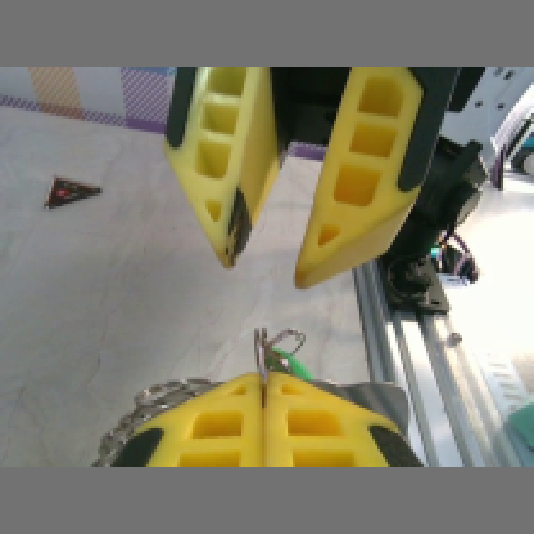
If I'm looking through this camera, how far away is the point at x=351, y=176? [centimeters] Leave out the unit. 8.8
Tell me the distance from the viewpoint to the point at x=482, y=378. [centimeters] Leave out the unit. 31.1
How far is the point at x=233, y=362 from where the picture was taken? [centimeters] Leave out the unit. 28.8
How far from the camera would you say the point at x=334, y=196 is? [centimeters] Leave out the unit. 8.7
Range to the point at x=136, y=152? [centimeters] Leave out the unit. 52.6
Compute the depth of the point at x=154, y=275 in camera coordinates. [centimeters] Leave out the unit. 34.6
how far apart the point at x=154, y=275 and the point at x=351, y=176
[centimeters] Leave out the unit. 29.5
